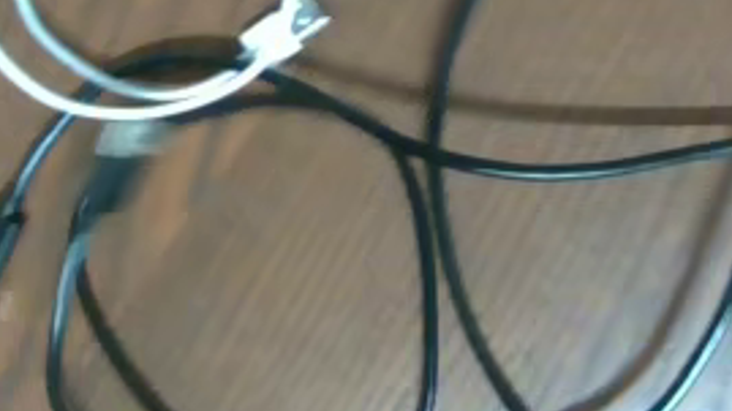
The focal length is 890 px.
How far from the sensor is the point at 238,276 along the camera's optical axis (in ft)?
0.948

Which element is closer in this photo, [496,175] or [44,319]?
[496,175]

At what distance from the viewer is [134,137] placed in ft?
0.956

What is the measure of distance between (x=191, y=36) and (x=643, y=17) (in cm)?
14.2

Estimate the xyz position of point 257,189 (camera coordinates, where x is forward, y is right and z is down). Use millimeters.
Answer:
(286, -35, -6)

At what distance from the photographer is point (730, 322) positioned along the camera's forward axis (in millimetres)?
263

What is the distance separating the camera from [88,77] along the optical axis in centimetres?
29.1

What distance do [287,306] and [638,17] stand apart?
0.140 metres

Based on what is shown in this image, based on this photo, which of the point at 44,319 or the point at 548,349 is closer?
the point at 548,349

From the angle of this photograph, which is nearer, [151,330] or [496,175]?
[496,175]

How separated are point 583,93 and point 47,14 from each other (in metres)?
0.179

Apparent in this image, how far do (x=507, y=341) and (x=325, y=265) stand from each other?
6.0 centimetres

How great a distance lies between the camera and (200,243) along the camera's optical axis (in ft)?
0.953

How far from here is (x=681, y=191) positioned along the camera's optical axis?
26.2 centimetres

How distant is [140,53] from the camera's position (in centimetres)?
28.9

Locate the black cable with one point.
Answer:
[431,289]

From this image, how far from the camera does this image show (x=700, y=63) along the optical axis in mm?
258

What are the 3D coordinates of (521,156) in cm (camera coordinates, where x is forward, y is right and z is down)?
(27.0, 4.7, -1.5)
